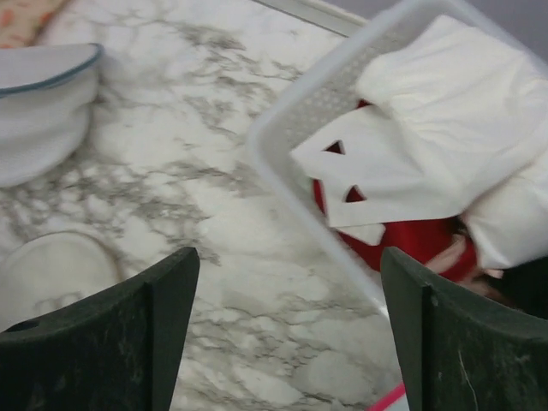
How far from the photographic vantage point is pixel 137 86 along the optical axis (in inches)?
19.49

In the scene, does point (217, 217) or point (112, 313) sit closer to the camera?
point (112, 313)

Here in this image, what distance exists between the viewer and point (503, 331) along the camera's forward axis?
6.2 centimetres

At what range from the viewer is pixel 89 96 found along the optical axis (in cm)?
46.1

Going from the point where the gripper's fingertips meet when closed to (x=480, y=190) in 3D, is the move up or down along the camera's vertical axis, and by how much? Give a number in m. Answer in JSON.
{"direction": "up", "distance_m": 0.031}

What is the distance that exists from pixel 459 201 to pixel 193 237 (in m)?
0.287

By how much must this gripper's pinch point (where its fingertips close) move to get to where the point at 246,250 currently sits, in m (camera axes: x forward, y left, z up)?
(0.274, 0.036, -0.031)

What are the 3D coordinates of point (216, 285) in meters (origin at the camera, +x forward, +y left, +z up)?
(0.418, 0.063, -0.089)

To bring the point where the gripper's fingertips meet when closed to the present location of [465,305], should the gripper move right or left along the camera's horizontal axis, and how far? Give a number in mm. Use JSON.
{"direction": "right", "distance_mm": 39}

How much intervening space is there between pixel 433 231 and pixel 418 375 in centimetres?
21.1

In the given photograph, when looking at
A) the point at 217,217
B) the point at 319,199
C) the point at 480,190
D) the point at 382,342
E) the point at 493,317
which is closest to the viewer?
the point at 493,317

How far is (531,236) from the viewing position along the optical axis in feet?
0.911

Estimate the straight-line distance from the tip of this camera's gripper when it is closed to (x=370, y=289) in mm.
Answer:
168

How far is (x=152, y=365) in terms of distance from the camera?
10.6cm

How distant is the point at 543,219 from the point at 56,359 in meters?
0.321

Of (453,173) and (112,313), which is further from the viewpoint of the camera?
(453,173)

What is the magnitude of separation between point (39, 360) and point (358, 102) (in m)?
0.349

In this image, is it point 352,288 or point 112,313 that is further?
point 352,288

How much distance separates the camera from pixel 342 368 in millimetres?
379

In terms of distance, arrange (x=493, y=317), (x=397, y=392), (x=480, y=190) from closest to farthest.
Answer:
(x=493, y=317), (x=397, y=392), (x=480, y=190)

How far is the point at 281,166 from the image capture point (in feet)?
1.149

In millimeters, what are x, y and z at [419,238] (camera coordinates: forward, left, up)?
(291, -118, -27)

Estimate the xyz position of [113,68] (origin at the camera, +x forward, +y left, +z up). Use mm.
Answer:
(507, 211, 181)

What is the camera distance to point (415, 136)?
0.948ft

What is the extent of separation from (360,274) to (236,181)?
0.671ft

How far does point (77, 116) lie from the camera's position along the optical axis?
454mm

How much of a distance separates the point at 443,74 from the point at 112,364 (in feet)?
1.068
